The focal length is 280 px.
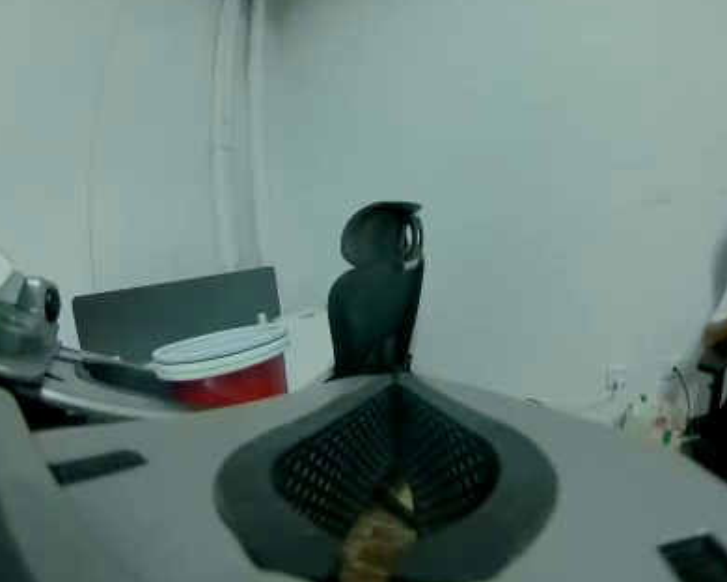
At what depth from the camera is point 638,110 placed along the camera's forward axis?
0.62 meters

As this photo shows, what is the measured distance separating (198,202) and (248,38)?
104.4cm

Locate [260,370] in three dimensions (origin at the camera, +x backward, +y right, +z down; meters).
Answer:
(-0.135, -0.050, 0.039)

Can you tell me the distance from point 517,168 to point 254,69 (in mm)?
1419

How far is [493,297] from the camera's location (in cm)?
105.9

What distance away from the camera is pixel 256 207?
128.8 centimetres

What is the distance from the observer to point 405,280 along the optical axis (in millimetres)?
892

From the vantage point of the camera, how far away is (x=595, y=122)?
71.5cm

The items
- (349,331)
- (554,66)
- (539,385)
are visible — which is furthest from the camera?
(539,385)

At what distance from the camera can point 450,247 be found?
43.04 inches

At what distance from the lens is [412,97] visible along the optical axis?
1.01 metres

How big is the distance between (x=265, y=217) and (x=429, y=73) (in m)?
1.01

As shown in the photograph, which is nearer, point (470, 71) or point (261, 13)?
point (470, 71)

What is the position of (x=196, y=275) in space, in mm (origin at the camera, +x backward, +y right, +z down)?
(-1105, -690, -48)

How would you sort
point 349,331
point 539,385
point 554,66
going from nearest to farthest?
1. point 349,331
2. point 554,66
3. point 539,385

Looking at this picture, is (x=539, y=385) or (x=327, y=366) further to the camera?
(x=539, y=385)

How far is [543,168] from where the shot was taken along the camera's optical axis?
857 mm

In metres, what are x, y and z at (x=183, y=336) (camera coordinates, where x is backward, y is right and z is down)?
(-0.936, -0.631, 0.175)

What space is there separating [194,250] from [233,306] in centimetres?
28.6

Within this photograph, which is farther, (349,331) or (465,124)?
(465,124)

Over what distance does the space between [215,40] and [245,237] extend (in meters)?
1.04

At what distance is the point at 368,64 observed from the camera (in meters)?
1.06

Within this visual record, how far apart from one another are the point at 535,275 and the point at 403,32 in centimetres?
123.0
